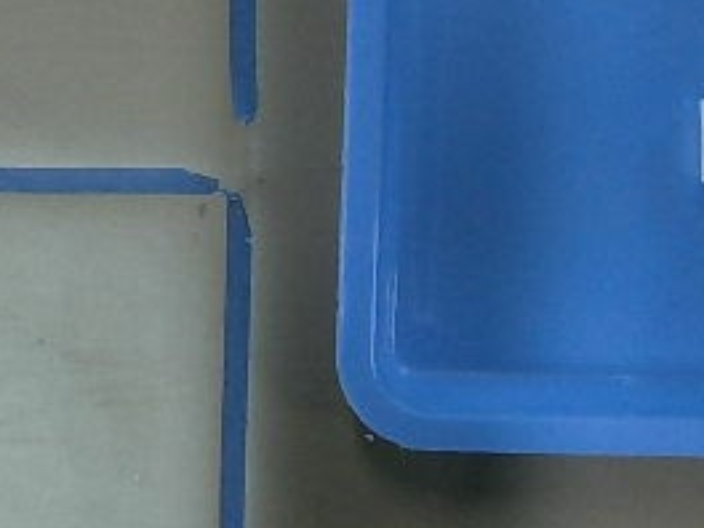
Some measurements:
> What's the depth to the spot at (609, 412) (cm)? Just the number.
48.2
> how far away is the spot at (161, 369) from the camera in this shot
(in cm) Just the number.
49.1
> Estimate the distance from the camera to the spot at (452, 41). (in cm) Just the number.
48.6
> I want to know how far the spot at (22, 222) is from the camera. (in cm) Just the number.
47.9
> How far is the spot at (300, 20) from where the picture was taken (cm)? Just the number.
48.0
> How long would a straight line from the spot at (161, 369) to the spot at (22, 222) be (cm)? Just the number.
8.0
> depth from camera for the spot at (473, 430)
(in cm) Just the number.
46.9
